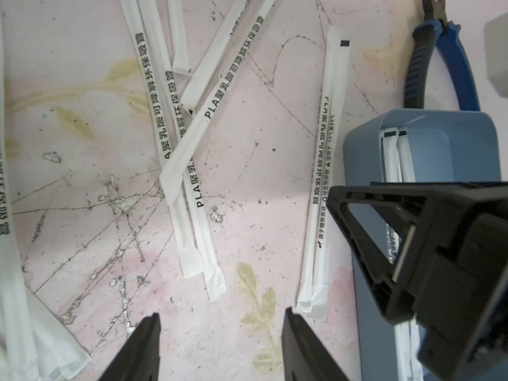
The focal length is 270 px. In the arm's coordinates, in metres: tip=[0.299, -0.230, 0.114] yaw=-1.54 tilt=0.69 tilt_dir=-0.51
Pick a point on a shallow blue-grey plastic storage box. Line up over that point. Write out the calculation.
Shallow blue-grey plastic storage box: at (452, 138)
Going straight down, the gripper lands at: (167, 275)
Error right in the picture ≈ 0.330 m
Error up in the picture ≈ 0.120 m
Picture right, in the arm's axes = (cos(yaw), sin(yaw)) = (cos(-1.54), sin(-1.54)) = (0.031, -1.000)
Picture up, in the arm's axes = (-sin(yaw), cos(yaw)) = (1.000, 0.031)
Move = error right · picture right + error up · picture up = 0.330 · (0.031, -1.000) + 0.120 · (1.000, 0.031) = (0.130, -0.326) m
Goal = tip + move = (0.299, -0.230) + (0.130, -0.326) = (0.429, -0.556) m
Distance to move = √(0.130² + (-0.326)²) = 0.351 m
Lined up to begin with (within 0.02 m)? 0.351 ≥ 0.02, so no
